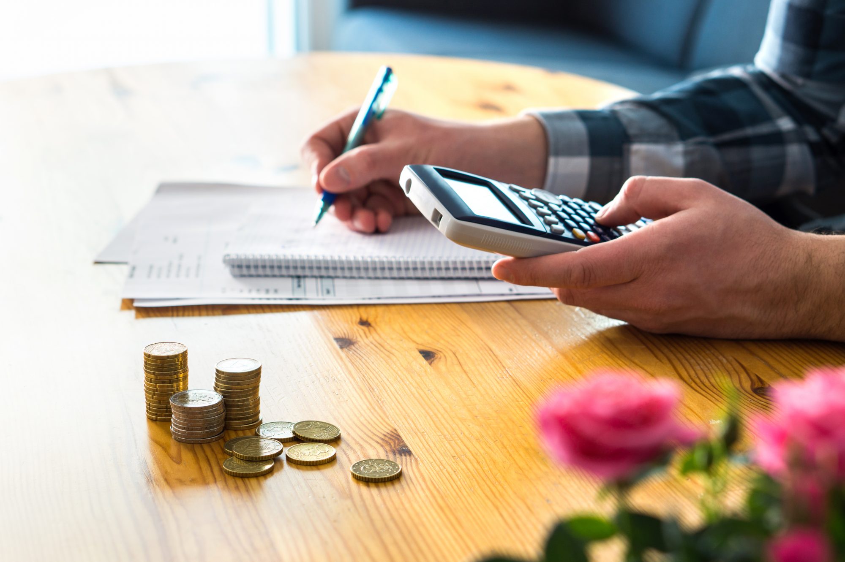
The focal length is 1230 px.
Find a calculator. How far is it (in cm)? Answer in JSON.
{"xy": [505, 213], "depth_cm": 71.3}
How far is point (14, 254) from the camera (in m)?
0.790
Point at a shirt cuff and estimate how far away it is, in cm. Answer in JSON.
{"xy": [582, 152], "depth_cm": 91.2}
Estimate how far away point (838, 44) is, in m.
0.931
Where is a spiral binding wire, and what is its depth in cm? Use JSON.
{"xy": [357, 267], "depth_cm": 79.2}
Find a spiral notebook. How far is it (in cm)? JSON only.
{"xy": [344, 248], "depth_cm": 82.7}
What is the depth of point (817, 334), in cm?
73.0
